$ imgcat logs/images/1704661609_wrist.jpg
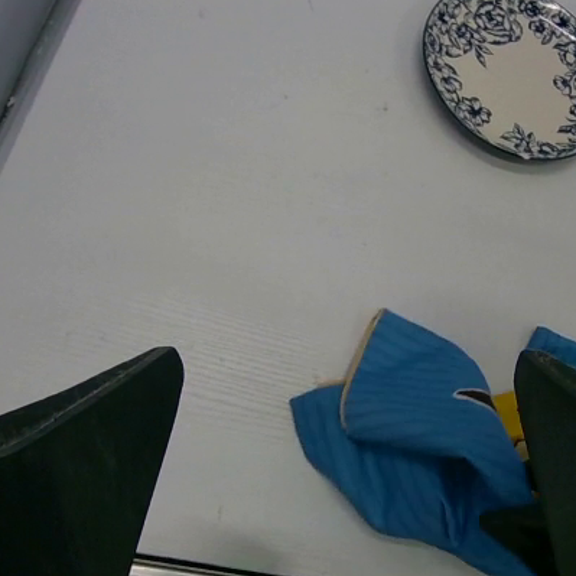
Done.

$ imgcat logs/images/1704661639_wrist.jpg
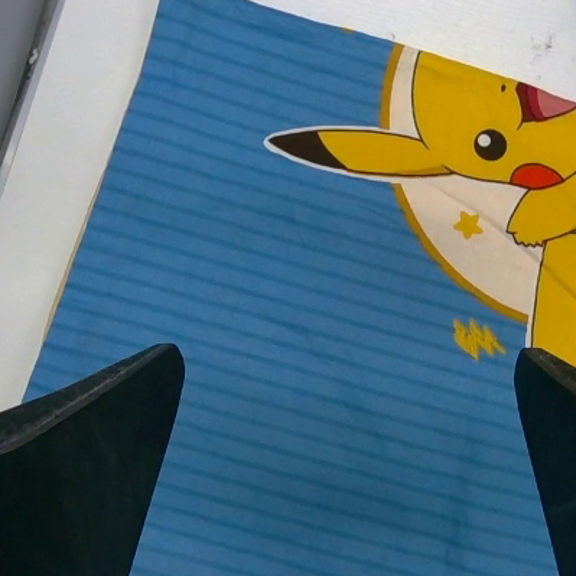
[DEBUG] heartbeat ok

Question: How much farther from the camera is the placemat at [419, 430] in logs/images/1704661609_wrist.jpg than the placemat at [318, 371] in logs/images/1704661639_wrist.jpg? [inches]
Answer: 2.8

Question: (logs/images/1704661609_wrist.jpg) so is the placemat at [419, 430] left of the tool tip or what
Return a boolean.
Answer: false

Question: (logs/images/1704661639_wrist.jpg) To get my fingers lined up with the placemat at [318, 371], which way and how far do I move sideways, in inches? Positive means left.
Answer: +0.9

